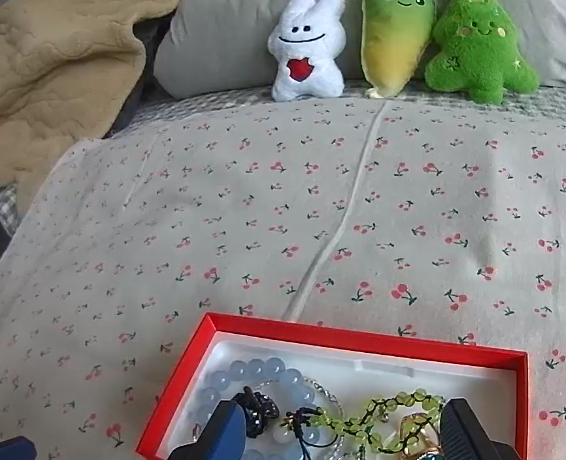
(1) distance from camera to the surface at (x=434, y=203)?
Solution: Close to 13.1 in.
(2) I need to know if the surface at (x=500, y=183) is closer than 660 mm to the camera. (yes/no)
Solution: yes
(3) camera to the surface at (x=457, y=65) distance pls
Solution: 19.4 in, roughly.
